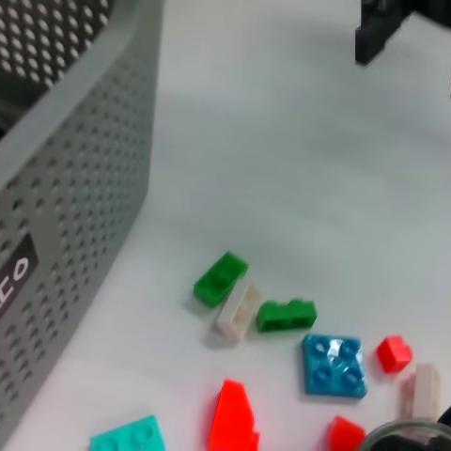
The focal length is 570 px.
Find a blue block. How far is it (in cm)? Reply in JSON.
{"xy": [333, 365], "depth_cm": 30.6}
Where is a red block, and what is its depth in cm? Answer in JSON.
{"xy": [394, 352], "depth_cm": 31.3}
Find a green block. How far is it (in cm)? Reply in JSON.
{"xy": [216, 284], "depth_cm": 32.8}
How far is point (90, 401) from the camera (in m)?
0.285
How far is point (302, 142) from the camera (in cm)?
43.0
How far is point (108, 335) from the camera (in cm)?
30.7
